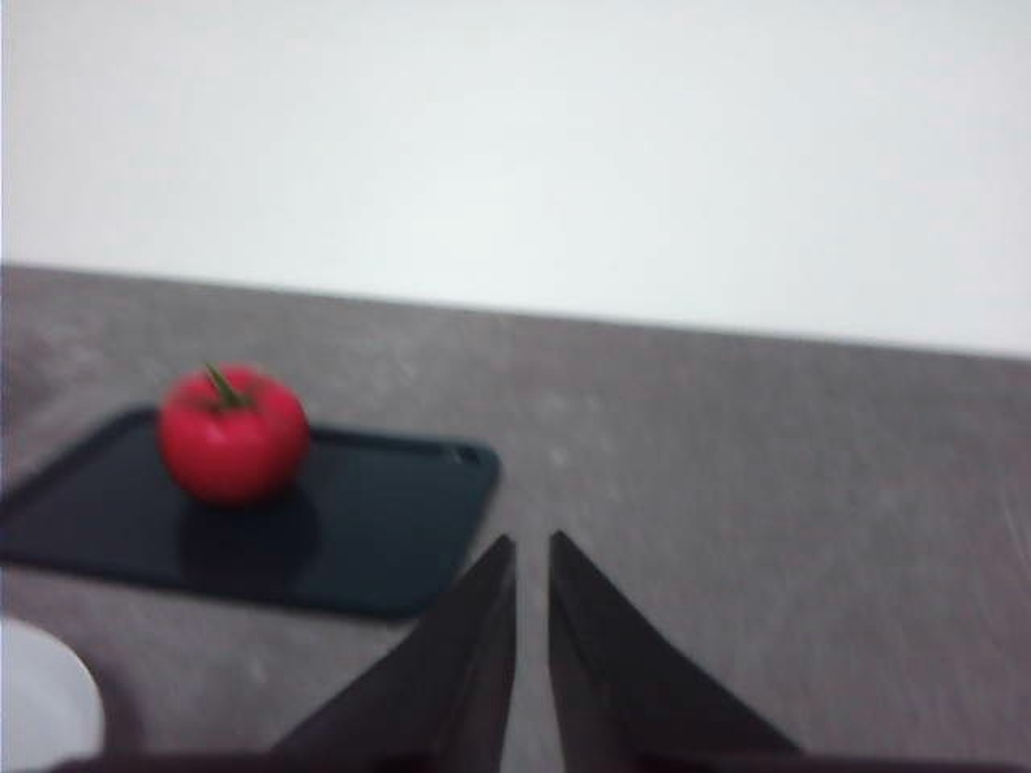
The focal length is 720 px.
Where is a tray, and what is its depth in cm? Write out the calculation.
Position in the image: (371, 524)
Edge pixels: (14, 485), (474, 536)
Size in pixels = sqrt((474 - 14)**2 + (536 - 485)**2) = 463 px
Real size ~ 26.9 cm
Depth = focal length * real size / size in pixels = 720 * 26.9 / 463 = 41.8 cm
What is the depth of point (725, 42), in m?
0.623
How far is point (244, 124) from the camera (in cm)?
71.2
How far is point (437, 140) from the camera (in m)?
0.693
